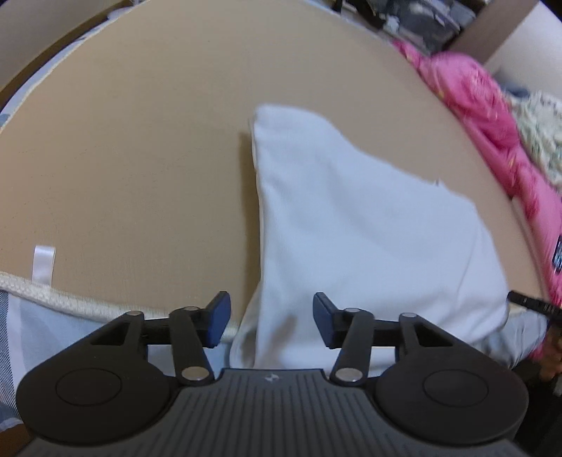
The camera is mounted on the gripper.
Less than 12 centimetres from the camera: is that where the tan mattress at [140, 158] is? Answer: No
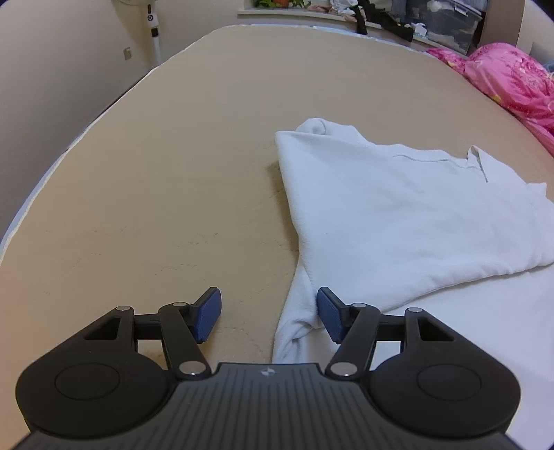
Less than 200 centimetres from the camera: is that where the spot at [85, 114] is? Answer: Yes
